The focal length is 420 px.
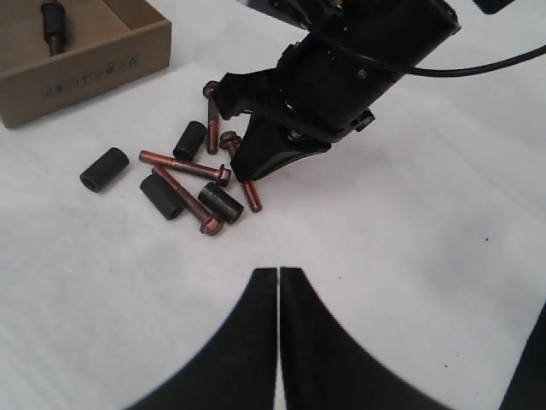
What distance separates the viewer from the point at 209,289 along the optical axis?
303mm

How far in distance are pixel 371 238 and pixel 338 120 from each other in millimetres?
134

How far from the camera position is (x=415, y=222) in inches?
15.02

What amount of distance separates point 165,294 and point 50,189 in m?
0.116

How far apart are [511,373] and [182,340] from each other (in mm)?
250

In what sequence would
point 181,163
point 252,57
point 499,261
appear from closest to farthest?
1. point 181,163
2. point 499,261
3. point 252,57

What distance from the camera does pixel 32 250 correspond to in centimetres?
28.6

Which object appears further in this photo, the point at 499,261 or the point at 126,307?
the point at 499,261

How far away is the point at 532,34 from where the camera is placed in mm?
614

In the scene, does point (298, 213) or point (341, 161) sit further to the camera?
point (341, 161)

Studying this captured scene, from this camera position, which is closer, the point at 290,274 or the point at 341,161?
the point at 290,274

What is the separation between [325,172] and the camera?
1.269 ft

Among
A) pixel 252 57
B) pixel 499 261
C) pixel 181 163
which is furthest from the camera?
pixel 252 57

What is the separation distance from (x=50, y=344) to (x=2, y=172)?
131 mm

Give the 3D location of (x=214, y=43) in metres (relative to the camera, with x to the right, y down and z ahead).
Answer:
(-0.061, -0.147, 0.437)

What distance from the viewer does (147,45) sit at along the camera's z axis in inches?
14.10

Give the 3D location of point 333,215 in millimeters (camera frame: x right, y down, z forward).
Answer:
(52, 25, 364)

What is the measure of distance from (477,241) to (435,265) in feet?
0.185

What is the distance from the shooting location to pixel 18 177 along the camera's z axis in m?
0.310

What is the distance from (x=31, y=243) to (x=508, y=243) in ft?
1.301

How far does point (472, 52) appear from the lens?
1.802 feet

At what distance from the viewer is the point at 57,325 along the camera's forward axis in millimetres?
267

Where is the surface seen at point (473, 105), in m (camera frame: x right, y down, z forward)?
(0.232, -0.094, 0.492)
